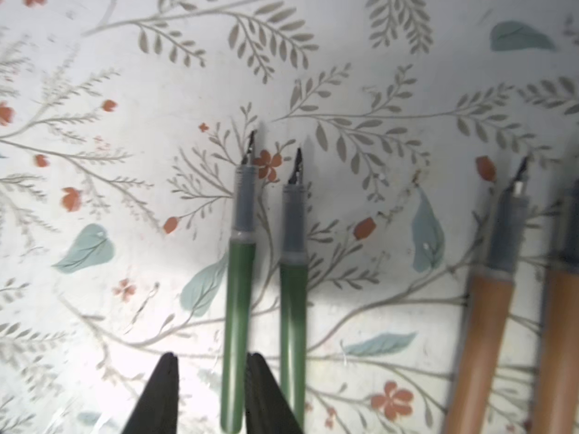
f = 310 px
Prompt: How much is the distance from point x=272, y=97 to the floral table @ x=121, y=65?
Response: approximately 7.4 cm

Prompt: How much is the distance from point x=73, y=23 to point x=452, y=250?
Response: approximately 19.7 cm

Prompt: How much is the distance from point x=383, y=234 to point x=27, y=230?
Response: approximately 17.0 cm

Prompt: How much is the distance from point x=129, y=302 to point x=156, y=371?
Response: approximately 7.2 cm

Prompt: Camera-to-floral table @ x=121, y=65 range?
Response: approximately 13.1 cm

Prompt: Depth estimate for point x=27, y=230, please.
Response: approximately 13.4 cm

